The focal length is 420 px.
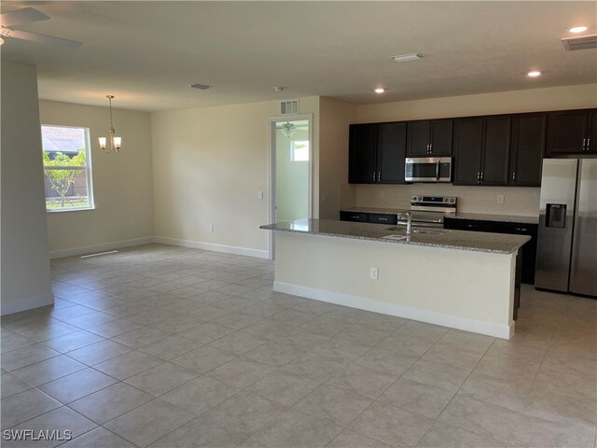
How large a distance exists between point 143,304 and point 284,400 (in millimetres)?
2617

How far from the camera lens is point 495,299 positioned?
3.78m

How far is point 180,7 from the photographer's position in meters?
2.80

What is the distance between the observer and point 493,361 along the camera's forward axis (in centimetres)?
331

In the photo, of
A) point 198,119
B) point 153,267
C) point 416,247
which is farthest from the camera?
point 198,119

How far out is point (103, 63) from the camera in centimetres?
432

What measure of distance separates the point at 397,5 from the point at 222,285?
395cm

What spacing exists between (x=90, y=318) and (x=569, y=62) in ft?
18.0

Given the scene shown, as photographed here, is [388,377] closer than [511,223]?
Yes

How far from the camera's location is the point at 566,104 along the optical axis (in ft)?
18.1

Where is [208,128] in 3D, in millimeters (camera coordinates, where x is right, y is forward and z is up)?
(-1626, 7613, 1727)

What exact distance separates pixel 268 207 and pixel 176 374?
4.14m

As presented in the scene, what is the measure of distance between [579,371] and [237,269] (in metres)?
4.48

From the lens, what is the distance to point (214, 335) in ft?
12.7

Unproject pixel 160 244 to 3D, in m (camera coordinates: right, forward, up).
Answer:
(-2.81, 8.62, -0.41)

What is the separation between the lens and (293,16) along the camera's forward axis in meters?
2.95

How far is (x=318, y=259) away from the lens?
488cm

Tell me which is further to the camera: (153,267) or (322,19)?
(153,267)

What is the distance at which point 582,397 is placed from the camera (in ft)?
9.20

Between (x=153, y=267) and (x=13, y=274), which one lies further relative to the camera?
(x=153, y=267)

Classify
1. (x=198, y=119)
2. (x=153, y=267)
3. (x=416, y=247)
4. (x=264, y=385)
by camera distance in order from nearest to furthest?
(x=264, y=385), (x=416, y=247), (x=153, y=267), (x=198, y=119)

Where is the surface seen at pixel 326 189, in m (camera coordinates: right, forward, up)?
(0.43, 6.54, 0.53)

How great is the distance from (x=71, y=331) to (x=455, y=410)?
134 inches
